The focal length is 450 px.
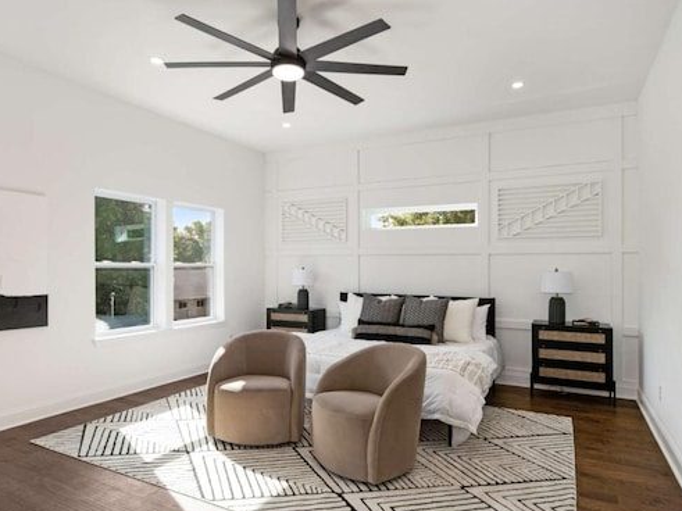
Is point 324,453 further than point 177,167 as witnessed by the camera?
No

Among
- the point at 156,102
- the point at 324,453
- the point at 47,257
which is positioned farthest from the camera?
the point at 156,102

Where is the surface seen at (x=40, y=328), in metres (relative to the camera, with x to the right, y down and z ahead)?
(-2.64, 0.64, 3.82)

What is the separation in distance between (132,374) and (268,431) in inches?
88.2

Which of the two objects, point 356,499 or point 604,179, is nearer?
point 356,499

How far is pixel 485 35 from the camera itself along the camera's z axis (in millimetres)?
3389

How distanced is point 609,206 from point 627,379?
5.96ft

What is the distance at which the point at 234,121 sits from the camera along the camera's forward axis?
17.4 ft

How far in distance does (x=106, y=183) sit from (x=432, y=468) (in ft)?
13.0

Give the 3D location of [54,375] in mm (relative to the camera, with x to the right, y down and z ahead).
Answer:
(-2600, 1092, 3937)

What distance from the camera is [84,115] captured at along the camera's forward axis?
4.26 m

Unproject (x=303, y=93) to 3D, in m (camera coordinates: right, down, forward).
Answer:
(-0.38, -1.61, 4.50)

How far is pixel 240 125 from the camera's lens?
5.44 meters

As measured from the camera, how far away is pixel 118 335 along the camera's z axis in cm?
459

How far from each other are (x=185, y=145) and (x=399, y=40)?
3.04 metres

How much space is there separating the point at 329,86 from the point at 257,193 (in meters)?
3.54

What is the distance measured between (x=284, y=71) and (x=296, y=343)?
6.53ft

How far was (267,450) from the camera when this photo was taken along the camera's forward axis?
10.5 ft

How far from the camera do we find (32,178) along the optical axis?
3.81 metres

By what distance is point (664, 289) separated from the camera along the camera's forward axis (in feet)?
11.1

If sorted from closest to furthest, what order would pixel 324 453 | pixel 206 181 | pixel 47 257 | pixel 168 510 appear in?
1. pixel 168 510
2. pixel 324 453
3. pixel 47 257
4. pixel 206 181

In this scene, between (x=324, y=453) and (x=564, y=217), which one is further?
(x=564, y=217)

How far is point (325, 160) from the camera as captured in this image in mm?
6379
